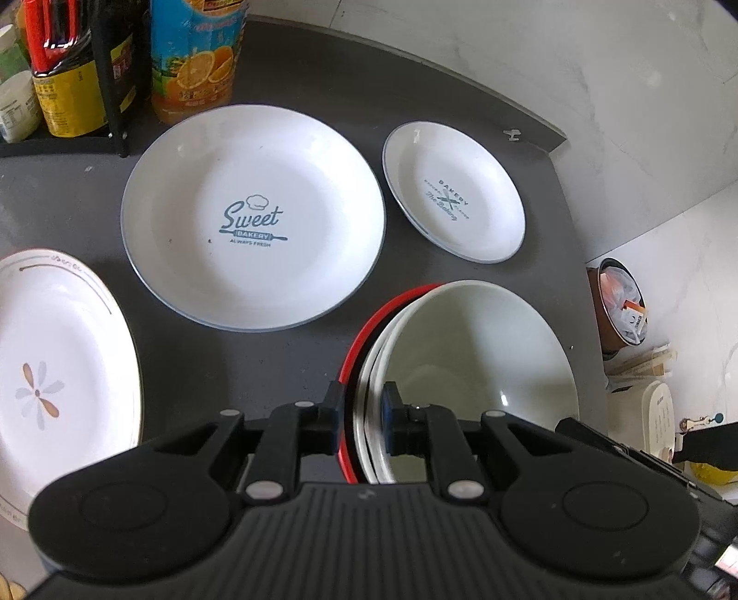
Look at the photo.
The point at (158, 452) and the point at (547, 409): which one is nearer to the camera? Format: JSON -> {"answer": "point at (158, 452)"}
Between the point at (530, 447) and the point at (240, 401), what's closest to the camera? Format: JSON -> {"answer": "point at (530, 447)"}
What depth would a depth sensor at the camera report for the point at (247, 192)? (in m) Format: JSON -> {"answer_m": 0.268}
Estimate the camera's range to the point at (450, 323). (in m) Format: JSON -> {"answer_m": 0.209}
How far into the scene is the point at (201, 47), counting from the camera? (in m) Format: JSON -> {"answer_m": 0.186}
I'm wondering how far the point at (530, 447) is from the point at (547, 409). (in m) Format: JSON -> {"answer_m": 0.145}
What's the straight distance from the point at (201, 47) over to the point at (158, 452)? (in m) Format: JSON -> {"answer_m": 0.276}
